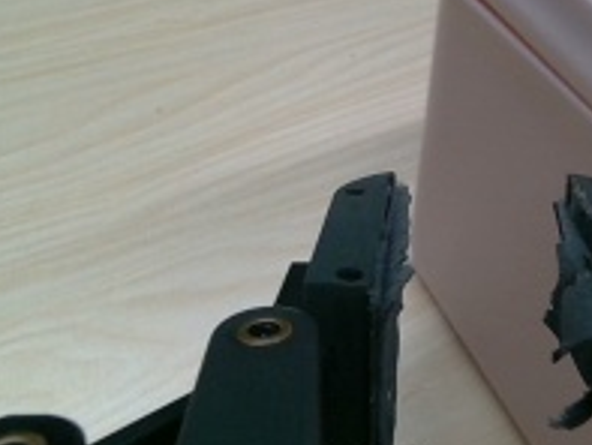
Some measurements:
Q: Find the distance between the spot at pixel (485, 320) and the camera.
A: Depth: 202 mm.
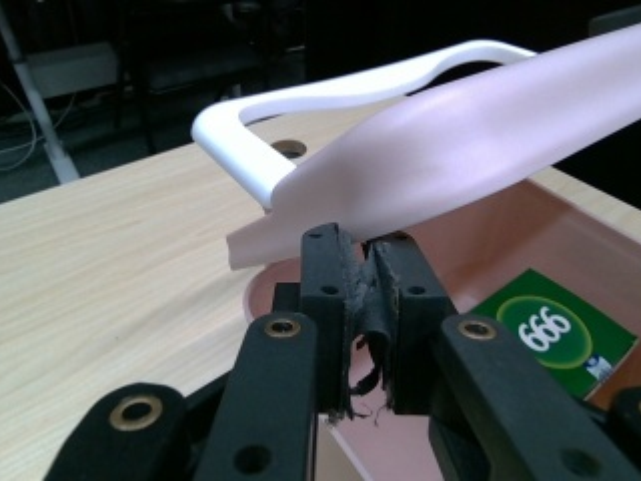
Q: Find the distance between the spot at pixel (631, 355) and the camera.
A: Depth: 263 mm.
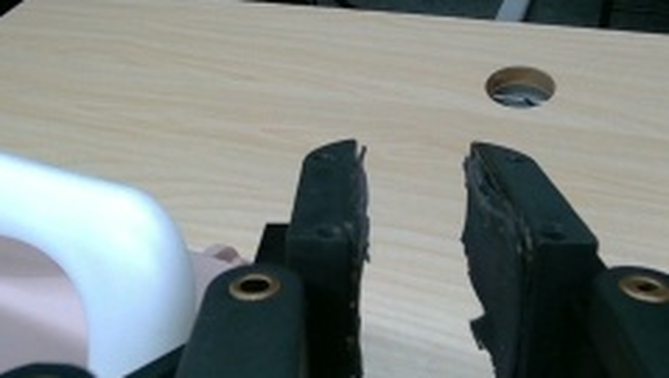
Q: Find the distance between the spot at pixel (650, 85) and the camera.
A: Depth: 414 mm.
